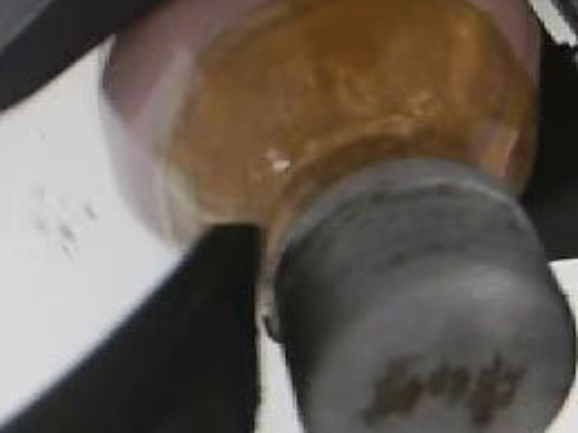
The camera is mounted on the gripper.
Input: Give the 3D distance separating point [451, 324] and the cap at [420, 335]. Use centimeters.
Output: ~0.3 cm
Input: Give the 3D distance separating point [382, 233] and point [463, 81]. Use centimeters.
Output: ~3.4 cm
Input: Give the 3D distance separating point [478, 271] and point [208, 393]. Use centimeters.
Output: ~2.7 cm
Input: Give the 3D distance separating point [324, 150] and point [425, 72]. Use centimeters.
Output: ~1.6 cm
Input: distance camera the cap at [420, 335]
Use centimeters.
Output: ~10.6 cm
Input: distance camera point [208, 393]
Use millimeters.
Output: ~100 mm
